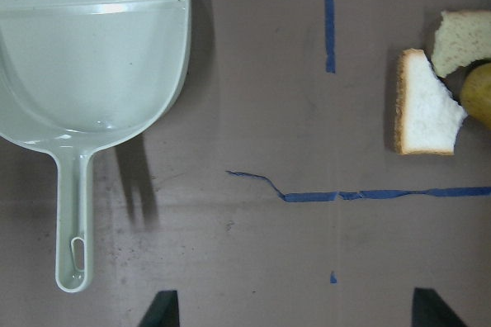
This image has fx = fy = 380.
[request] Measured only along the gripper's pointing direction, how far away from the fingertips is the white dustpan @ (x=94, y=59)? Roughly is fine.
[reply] 27 centimetres more.
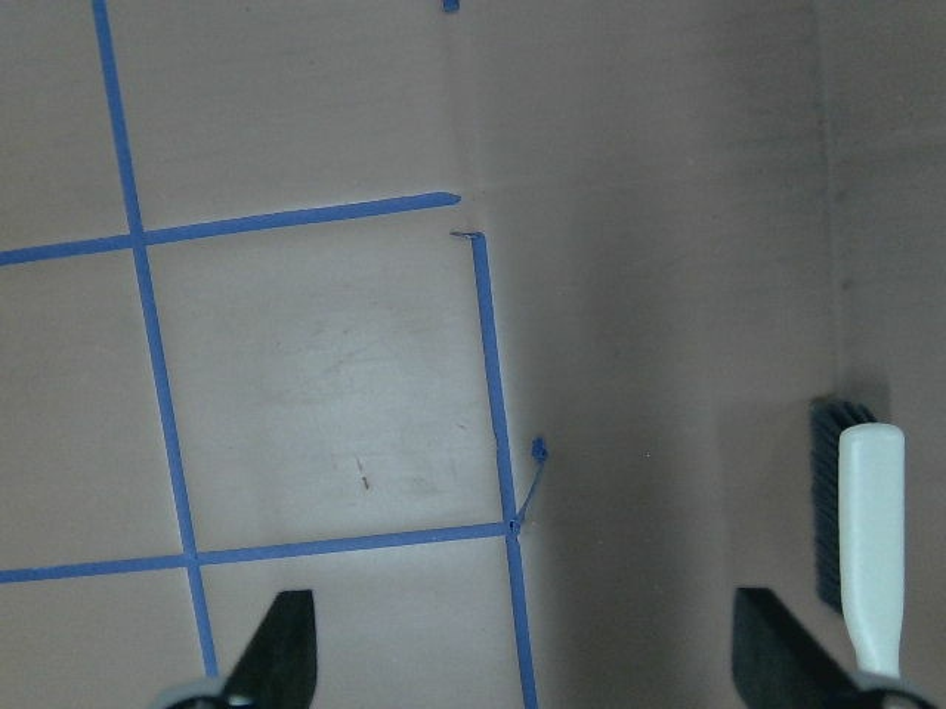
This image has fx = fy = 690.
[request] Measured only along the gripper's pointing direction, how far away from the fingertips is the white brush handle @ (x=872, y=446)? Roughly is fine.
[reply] 26 centimetres more.
